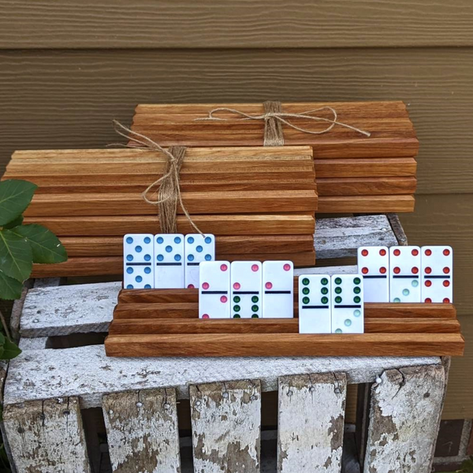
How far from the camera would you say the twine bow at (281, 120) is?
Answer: Approximately 87 centimeters
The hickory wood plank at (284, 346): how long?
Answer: Approximately 28 centimeters
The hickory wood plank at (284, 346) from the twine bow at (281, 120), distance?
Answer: Approximately 24 centimeters
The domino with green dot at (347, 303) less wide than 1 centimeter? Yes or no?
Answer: No
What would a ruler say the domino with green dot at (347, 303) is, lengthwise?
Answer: Approximately 5 centimeters
